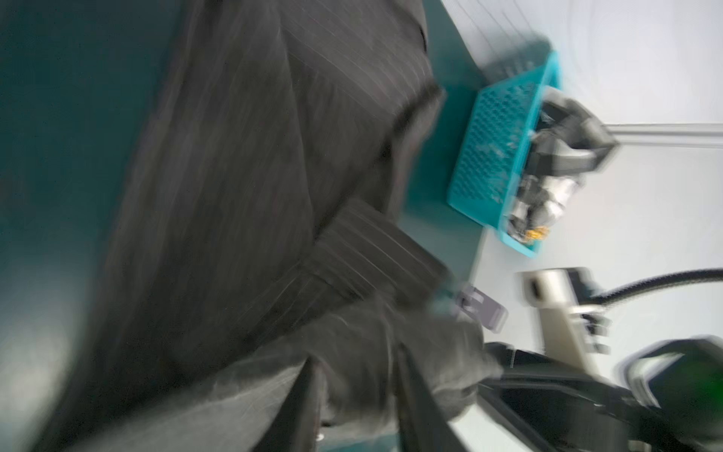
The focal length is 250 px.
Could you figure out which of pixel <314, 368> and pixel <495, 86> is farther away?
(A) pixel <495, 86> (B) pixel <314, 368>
A
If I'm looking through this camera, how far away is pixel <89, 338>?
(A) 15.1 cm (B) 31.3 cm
A
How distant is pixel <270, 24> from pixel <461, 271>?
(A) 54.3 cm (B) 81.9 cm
A
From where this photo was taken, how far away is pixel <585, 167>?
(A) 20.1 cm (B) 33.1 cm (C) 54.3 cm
B
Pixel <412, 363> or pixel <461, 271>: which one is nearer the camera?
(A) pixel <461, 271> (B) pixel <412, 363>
B
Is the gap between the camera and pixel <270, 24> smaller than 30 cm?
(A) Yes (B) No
A
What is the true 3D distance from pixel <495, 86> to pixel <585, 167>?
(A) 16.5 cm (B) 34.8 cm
A
